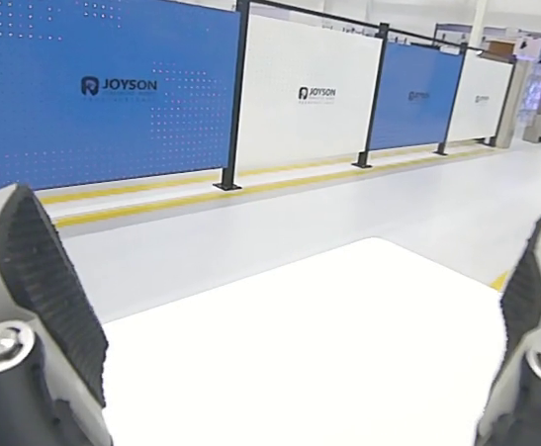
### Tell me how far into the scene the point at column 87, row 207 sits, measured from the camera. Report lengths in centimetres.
233 centimetres or so.

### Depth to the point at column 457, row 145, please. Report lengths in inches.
It's about 193 inches away.

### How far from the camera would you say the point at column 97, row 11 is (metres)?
About 2.06 metres.

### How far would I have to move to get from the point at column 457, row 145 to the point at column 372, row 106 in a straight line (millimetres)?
Approximately 1708 millimetres.

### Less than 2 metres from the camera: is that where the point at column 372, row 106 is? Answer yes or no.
no

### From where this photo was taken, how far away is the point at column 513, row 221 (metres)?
It's 3.06 metres away.

